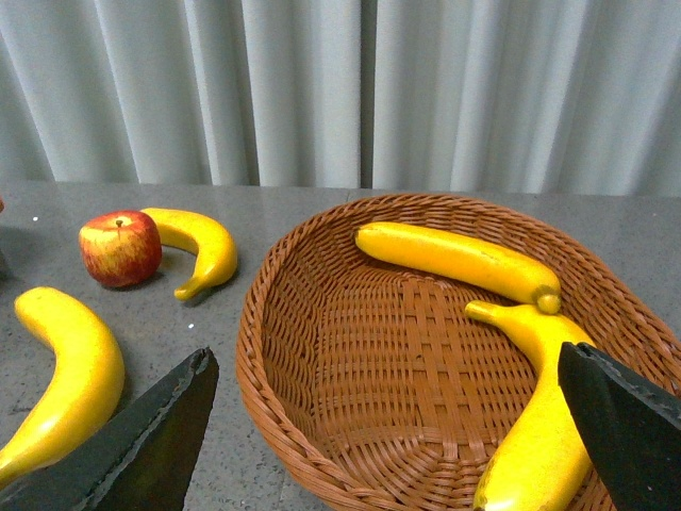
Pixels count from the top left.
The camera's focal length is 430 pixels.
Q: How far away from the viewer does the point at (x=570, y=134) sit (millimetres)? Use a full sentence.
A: The point at (x=570, y=134) is at a depth of 605 millimetres.
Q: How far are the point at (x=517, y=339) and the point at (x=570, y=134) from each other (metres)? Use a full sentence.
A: The straight-line distance between the point at (x=517, y=339) and the point at (x=570, y=134) is 0.432 metres.
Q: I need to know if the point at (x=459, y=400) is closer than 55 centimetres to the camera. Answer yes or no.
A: Yes.
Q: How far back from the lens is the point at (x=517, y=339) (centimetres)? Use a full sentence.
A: The point at (x=517, y=339) lies at roughly 30.7 centimetres from the camera.
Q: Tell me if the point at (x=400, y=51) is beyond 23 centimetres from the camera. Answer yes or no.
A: Yes.
